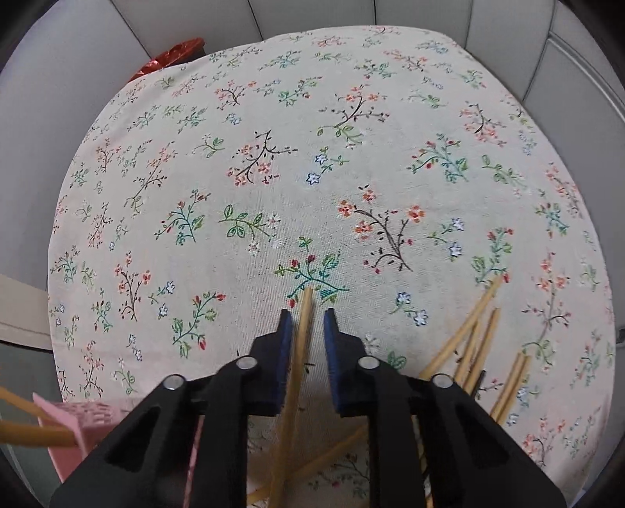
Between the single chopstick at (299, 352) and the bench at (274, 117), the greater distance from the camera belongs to the bench.
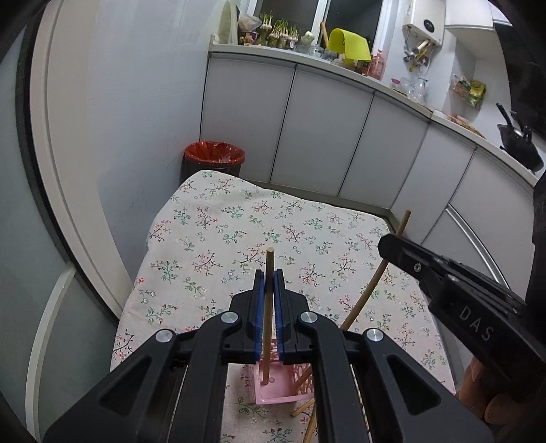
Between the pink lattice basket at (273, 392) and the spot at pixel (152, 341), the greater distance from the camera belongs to the pink lattice basket at (273, 392).
